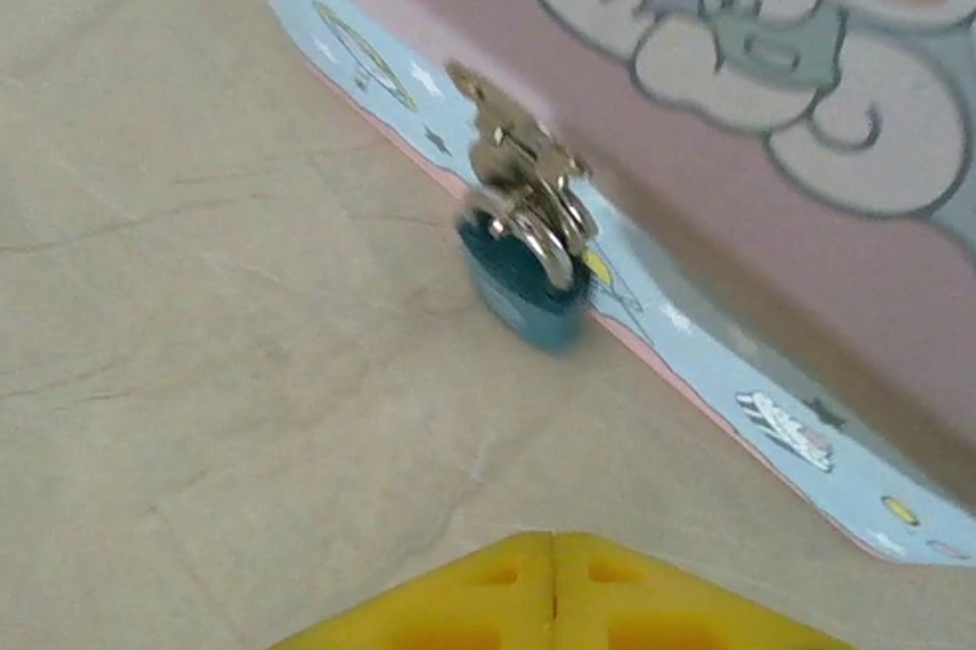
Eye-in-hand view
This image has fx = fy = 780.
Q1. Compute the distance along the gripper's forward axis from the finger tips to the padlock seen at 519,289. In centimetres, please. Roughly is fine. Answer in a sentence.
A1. In the gripper's forward direction, the gap from the tips to the padlock seen at 519,289 measures 4 centimetres.

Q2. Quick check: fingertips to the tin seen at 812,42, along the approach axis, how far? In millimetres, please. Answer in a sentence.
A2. Ignoring sideways offset, the tin seen at 812,42 is ahead of the fingertips along the gripper's pointing direction by 11 millimetres.

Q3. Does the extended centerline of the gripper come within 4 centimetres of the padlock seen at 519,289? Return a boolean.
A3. True

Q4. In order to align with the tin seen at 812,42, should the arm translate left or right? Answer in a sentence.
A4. Relative to my fingers, the tin seen at 812,42 is on my right.

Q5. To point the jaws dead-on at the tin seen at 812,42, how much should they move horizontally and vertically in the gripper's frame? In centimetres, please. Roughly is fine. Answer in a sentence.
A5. To center the tin seen at 812,42 on the tool axis, the gripper moves 2 centimetres right and 6 centimetres up.

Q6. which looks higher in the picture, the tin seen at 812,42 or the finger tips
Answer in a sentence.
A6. The tin seen at 812,42 is higher in the picture.

